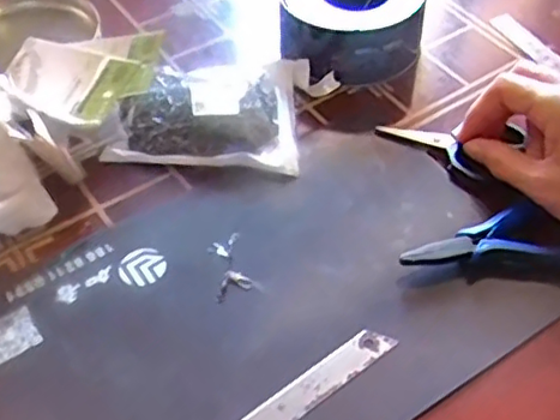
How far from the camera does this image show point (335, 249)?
0.446 meters

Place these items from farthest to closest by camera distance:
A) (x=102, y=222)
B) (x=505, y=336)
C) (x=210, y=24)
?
(x=210, y=24)
(x=102, y=222)
(x=505, y=336)

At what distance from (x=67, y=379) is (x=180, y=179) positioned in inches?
5.99

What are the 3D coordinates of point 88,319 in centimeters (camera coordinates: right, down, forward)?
(-10.8, 6.2, 41.8)

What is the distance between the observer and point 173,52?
581 millimetres

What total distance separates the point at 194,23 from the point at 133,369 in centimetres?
31.5

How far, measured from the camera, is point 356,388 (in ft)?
1.263

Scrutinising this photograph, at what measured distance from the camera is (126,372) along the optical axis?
1.290ft

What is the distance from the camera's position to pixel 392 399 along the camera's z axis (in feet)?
1.267

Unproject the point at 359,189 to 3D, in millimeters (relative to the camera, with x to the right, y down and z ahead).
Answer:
(52, -14, 477)

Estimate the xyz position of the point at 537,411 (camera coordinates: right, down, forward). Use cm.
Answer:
(13.6, 10.6, 37.8)

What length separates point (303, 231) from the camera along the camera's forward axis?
0.452 metres

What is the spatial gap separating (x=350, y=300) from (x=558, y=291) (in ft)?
0.408

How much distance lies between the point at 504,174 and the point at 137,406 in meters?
0.256

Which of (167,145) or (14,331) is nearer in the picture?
(14,331)

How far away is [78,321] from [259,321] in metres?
0.102

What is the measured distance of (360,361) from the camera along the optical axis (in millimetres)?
393

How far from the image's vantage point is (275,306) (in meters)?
0.421

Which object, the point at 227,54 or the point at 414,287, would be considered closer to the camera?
the point at 414,287

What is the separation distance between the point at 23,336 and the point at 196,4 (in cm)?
32.6

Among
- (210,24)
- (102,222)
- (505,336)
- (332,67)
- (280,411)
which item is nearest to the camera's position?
(280,411)

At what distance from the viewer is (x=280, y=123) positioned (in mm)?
505

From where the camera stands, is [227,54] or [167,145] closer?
[167,145]
